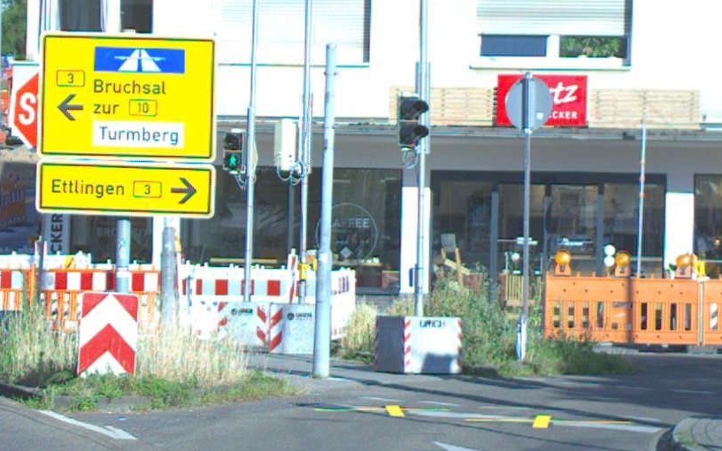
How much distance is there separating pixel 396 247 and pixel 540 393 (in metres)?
19.5

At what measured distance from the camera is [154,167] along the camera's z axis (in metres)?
29.1

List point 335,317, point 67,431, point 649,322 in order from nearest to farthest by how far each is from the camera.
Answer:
point 67,431 < point 335,317 < point 649,322

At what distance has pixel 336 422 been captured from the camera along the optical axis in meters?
24.9

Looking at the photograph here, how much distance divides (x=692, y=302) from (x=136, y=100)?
15.1m

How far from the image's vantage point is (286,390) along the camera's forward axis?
28507 mm

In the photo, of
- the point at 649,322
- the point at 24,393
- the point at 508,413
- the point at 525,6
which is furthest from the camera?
the point at 525,6

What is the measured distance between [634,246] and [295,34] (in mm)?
6531

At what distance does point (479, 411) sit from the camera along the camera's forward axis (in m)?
27.0

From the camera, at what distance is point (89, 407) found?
26.0m

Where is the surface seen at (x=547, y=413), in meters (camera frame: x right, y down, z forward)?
(1.64, 1.65, 26.81)

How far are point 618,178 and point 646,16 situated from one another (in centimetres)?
262

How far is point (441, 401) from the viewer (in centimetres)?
2824

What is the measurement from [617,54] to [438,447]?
90.5 feet

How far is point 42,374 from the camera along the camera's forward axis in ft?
94.0

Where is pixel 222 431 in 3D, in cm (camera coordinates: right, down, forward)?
(-108, 160, 2376)

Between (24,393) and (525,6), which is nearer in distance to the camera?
(24,393)

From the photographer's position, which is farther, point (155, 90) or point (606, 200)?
point (606, 200)

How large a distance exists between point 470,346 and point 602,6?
17053 millimetres

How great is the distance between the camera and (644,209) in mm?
53314

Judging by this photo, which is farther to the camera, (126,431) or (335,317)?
(335,317)

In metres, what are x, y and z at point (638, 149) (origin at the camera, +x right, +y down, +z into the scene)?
(4.42, -1.20, 48.72)

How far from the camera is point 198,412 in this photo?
1029 inches
